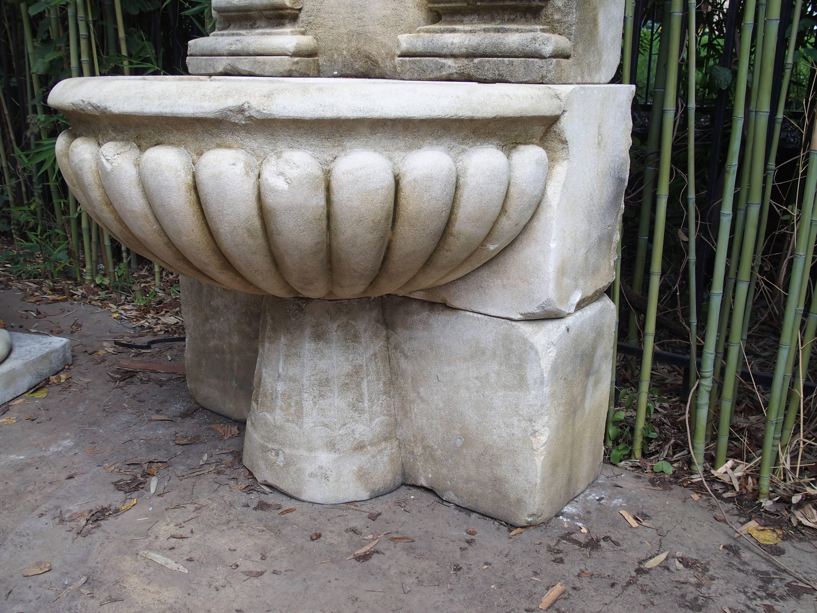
the carved stone basin seen at 371,241 physical width - 1.17 metres
proximity winner the carved stone plinth seen at 417,400 vs the carved stone basin seen at 371,241 - the carved stone basin
